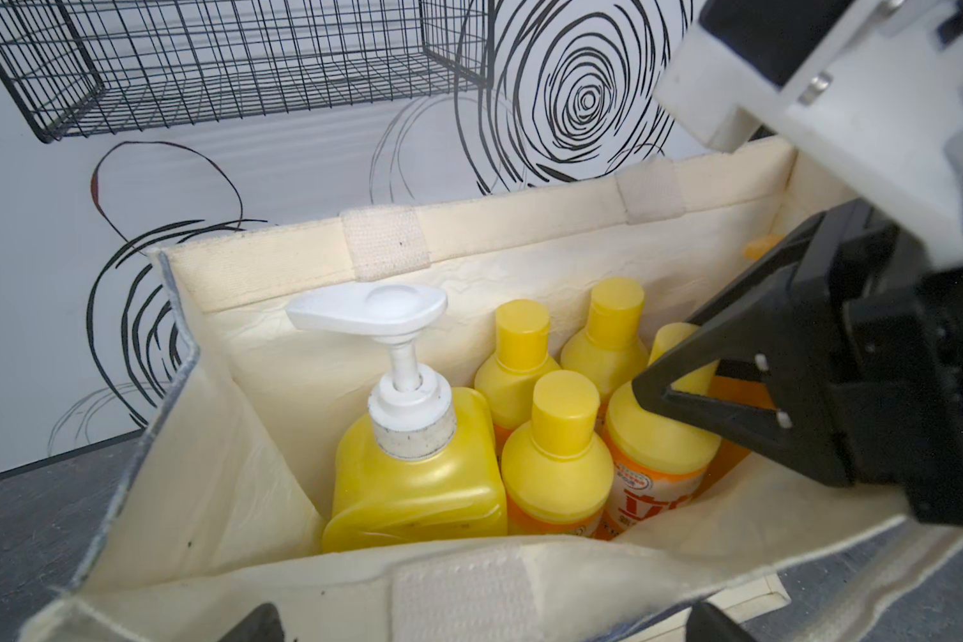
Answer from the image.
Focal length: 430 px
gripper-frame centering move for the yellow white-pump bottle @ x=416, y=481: left 2.7 cm, down 2.8 cm
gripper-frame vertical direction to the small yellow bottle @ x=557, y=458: down
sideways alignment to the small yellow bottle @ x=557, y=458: right 3.3 cm
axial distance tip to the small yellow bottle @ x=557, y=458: 9.0 cm
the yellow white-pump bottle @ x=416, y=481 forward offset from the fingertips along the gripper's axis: 7.7 cm
